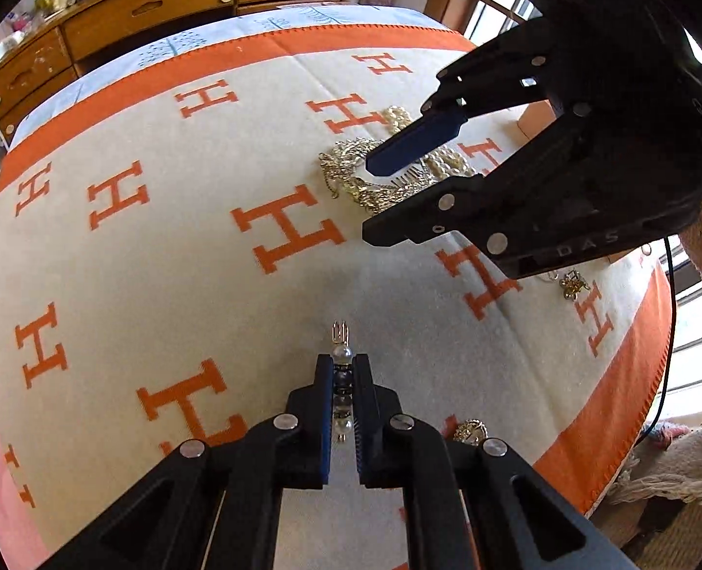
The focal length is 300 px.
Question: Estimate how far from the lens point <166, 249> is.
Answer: 5.4 inches

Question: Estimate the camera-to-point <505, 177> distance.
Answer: 3.2 inches

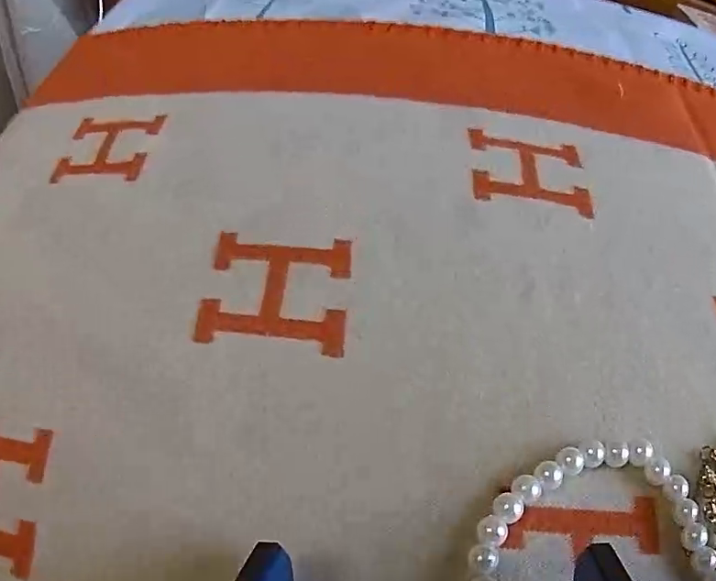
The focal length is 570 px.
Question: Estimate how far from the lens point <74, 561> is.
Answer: 4.9 inches

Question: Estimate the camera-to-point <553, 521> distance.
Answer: 5.1 inches

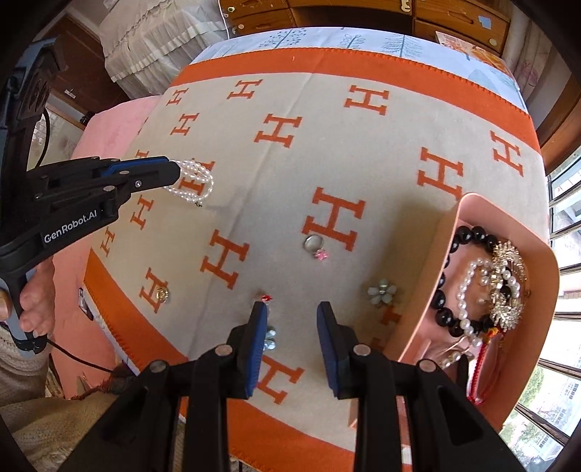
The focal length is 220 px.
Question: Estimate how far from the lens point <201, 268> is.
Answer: 8.4 inches

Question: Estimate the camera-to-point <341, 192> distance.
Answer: 7.3 inches

